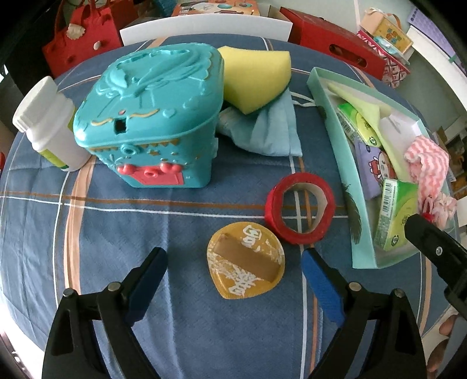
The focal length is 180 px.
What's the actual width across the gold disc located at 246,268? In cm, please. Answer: roughly 4.9 cm
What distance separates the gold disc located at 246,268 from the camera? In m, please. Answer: roughly 0.105 m
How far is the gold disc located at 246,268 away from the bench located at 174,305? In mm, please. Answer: roughly 60 mm
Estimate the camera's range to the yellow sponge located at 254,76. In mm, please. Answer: roughly 110 mm
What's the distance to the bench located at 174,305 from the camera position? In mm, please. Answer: roughly 108 mm
